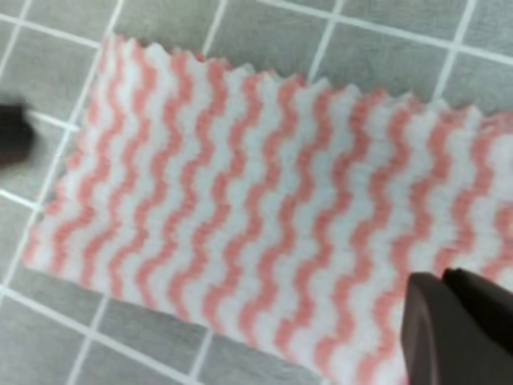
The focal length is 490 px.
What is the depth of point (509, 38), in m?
0.177
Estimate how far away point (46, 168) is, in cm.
21.3
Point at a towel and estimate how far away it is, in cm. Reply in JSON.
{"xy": [241, 208], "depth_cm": 18.6}
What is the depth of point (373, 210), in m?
0.176
